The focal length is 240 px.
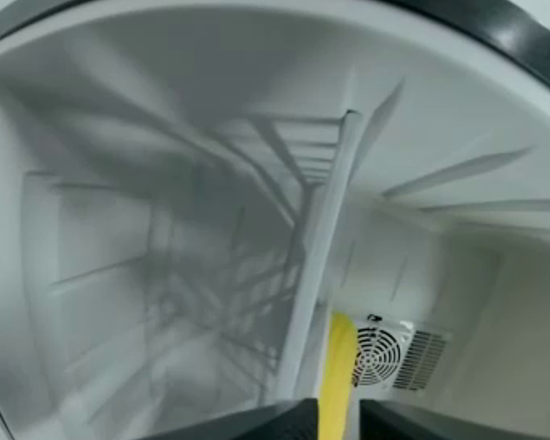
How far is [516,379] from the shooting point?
12.1cm

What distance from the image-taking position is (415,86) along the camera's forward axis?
52mm

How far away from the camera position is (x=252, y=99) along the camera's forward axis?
3.69 inches

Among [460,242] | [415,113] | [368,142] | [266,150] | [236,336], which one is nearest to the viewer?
[415,113]

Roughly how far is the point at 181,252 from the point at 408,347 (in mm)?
289

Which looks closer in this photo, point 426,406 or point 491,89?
point 491,89

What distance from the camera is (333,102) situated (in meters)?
0.077

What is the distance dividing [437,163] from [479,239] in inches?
7.70

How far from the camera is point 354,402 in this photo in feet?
0.800

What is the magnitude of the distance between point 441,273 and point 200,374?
1.084 feet

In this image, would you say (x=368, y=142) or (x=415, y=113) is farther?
(x=368, y=142)

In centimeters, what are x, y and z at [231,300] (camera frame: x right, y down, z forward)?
(-5.2, 8.9, 27.4)

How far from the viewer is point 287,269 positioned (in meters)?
0.259

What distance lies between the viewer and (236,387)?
27.8 centimetres

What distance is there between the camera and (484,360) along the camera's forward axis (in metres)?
0.174

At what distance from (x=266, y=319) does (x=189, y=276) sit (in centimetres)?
10.2

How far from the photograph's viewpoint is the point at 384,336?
23.3 centimetres

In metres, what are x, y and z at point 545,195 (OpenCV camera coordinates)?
(0.099, -0.017, 0.058)

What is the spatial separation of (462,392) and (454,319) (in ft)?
0.325

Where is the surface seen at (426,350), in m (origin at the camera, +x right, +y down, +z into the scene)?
(0.178, 0.154, 0.224)

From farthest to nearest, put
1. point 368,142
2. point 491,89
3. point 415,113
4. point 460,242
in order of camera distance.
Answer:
point 460,242, point 368,142, point 415,113, point 491,89

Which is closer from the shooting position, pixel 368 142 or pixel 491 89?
pixel 491 89

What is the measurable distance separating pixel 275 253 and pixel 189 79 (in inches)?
7.68
